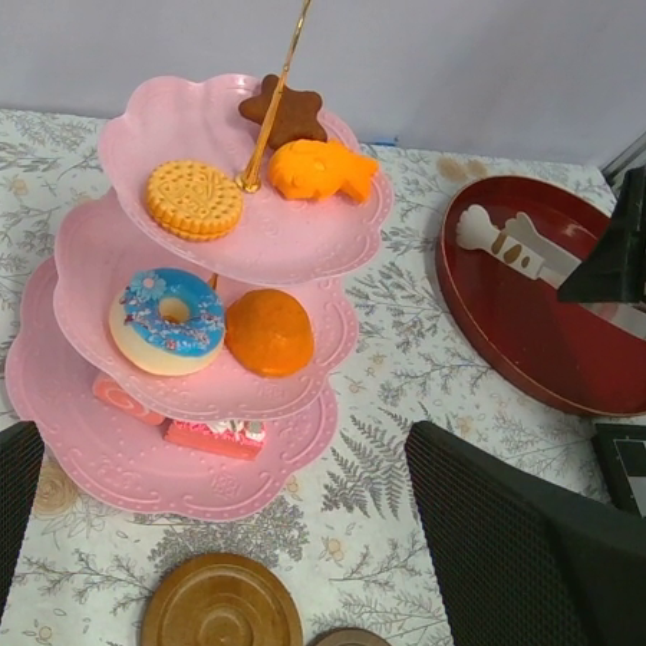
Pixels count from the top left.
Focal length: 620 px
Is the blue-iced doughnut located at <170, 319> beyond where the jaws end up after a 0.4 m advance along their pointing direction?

no

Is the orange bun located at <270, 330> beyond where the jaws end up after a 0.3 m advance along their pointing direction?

no

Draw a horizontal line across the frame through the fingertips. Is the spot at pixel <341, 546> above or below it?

below

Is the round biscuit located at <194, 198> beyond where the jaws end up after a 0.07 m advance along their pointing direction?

yes

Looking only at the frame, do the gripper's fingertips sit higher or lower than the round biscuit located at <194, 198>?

lower

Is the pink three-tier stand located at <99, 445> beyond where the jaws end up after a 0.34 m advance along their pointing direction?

no

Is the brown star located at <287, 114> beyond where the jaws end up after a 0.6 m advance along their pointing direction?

no

